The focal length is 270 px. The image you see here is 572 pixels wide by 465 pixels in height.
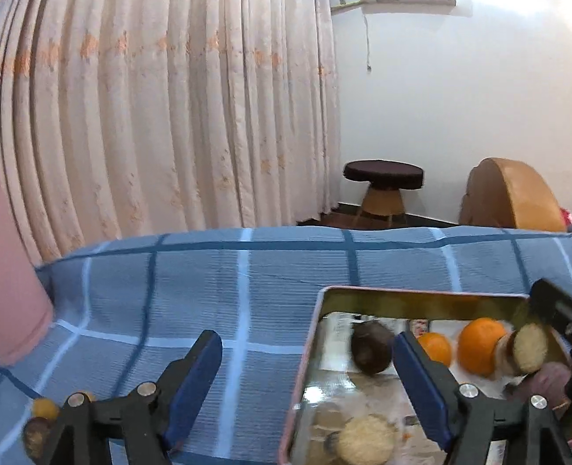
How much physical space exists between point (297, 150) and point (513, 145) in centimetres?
185.9

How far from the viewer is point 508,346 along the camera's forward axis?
0.12 m

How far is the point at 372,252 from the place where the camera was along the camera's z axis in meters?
0.26

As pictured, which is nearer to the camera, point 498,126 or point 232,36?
point 232,36

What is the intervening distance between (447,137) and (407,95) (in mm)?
505

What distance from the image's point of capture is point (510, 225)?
0.81 meters

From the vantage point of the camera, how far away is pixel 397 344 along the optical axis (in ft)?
0.33

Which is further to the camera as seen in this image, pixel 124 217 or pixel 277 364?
pixel 124 217

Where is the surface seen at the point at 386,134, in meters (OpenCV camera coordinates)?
(0.878, -0.903, 2.197)

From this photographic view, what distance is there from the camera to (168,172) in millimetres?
1069

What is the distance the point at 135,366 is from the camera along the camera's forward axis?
0.631 ft

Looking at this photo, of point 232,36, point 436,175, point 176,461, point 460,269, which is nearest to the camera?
point 176,461

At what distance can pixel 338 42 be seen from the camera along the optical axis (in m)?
2.01

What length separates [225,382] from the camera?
0.583 feet

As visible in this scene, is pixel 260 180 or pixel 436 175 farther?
pixel 436 175

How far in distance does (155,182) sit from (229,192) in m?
0.39

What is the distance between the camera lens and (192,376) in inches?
3.11

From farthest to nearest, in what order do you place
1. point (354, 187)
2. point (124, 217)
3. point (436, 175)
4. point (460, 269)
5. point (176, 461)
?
point (354, 187) > point (436, 175) > point (124, 217) > point (460, 269) > point (176, 461)

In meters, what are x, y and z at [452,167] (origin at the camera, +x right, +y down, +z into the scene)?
(1.439, -0.612, 1.999)

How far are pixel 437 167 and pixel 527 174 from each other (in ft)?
4.07

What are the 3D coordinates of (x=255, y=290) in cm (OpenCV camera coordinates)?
(-2.9, 5.4, 24.7)

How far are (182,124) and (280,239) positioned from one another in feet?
3.45

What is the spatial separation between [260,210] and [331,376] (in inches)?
58.58
